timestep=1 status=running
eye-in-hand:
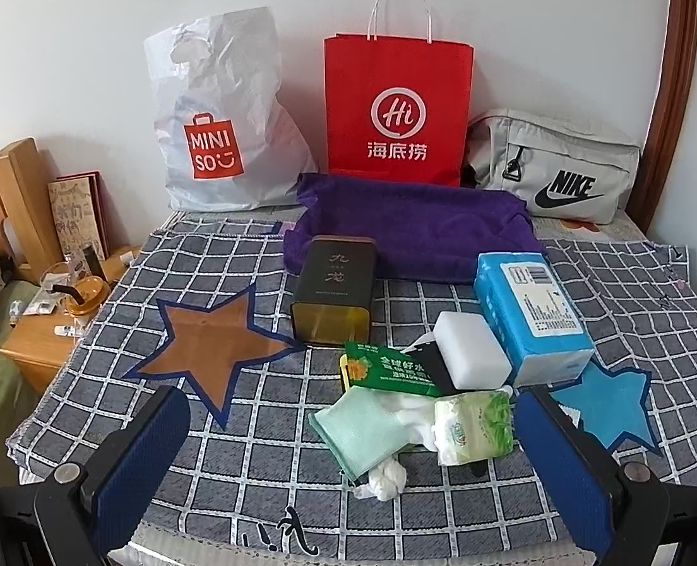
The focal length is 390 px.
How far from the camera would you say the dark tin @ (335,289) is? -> Around 38.4 cm
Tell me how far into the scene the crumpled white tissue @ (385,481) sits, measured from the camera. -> Around 27.4 cm
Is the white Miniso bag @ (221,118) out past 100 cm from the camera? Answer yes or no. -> No
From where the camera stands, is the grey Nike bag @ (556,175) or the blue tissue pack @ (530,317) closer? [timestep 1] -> The blue tissue pack
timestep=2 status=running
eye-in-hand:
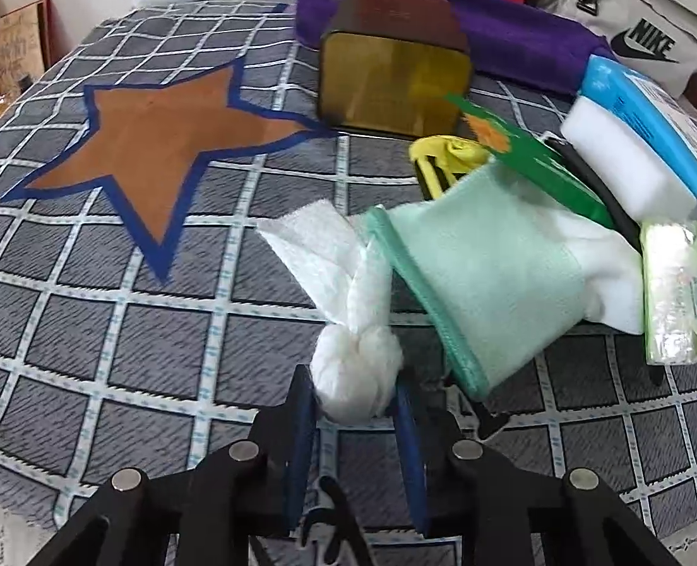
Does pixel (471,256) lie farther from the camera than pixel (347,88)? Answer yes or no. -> No
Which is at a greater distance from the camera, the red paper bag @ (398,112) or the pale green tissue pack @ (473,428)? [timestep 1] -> The red paper bag
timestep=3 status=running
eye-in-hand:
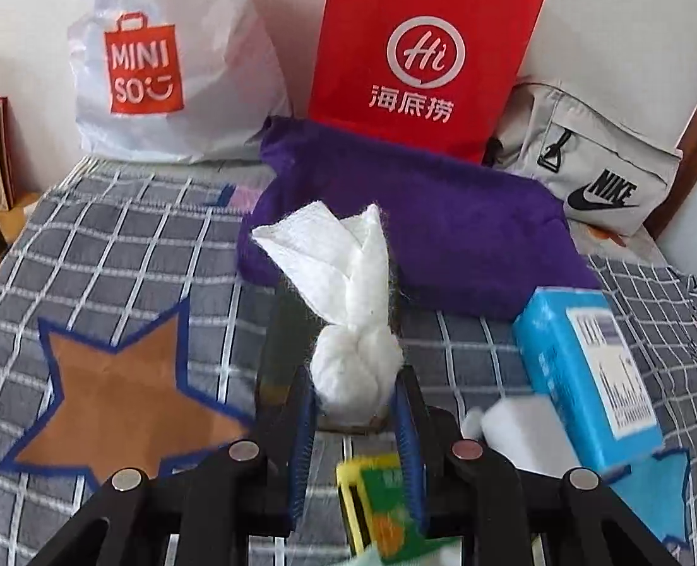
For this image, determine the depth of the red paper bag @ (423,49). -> Around 35.2 cm
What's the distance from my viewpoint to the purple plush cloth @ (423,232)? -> Around 38.7 cm
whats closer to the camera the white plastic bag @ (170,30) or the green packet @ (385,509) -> The green packet
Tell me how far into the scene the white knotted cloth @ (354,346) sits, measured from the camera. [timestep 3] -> Around 11.6 cm
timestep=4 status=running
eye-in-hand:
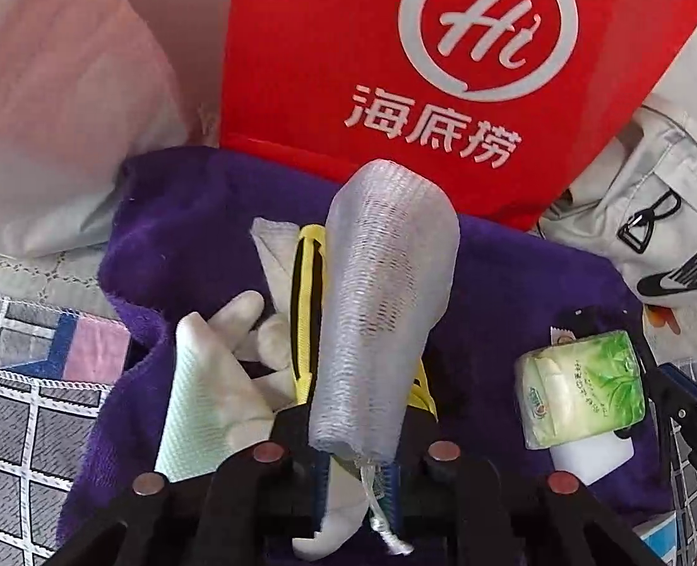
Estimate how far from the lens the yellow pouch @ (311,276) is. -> Around 16.9 cm
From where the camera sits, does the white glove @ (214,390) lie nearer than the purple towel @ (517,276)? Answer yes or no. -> Yes
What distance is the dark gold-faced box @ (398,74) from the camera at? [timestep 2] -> Around 17.7 cm
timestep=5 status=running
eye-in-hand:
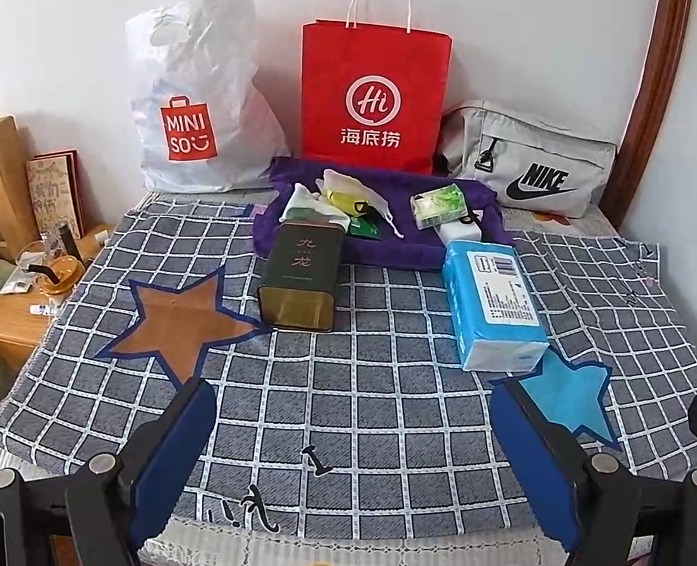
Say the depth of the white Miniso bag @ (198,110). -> Around 47.8 cm
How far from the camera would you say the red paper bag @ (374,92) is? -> Around 54.9 cm
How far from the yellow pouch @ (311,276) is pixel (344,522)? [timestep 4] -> Around 10.5 cm
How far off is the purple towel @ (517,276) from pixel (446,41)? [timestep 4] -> Around 17.3 cm
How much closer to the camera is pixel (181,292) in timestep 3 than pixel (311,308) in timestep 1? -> 9.0 cm
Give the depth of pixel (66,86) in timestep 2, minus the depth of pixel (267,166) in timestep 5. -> -38.1 cm
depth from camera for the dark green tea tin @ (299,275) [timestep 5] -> Around 39.1 cm
